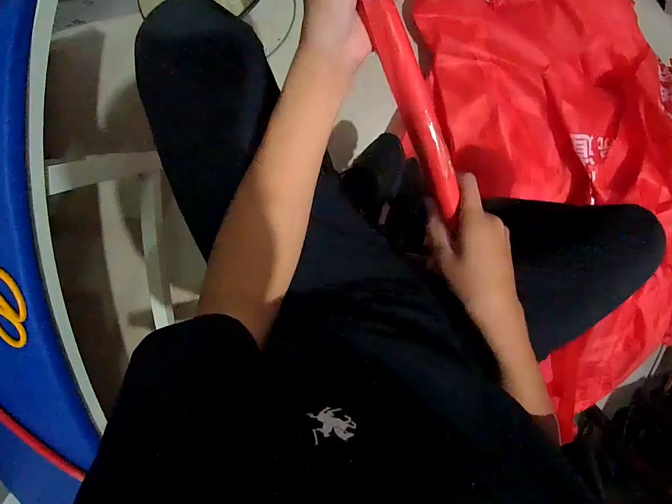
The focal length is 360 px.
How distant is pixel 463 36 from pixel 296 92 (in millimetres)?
733

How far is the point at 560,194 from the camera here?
88.8cm

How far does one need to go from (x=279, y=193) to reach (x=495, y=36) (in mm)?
833

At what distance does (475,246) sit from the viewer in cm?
29.3

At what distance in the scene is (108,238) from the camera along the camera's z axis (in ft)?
3.046

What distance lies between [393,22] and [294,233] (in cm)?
19.9

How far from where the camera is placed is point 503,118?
0.779 m

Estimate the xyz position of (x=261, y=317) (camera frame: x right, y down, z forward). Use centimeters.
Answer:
(-6.8, 6.1, 31.9)

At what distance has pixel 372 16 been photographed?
232 mm

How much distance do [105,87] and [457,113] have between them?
3.314 ft

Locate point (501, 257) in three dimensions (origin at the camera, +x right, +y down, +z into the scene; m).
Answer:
(0.151, 0.007, 0.298)

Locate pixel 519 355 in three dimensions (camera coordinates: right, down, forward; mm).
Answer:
(179, 106, 307)

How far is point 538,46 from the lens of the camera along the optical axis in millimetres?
735

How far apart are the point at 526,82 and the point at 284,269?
2.732ft

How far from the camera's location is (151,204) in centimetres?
72.8

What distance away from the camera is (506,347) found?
0.998ft

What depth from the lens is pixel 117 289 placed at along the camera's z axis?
965 millimetres
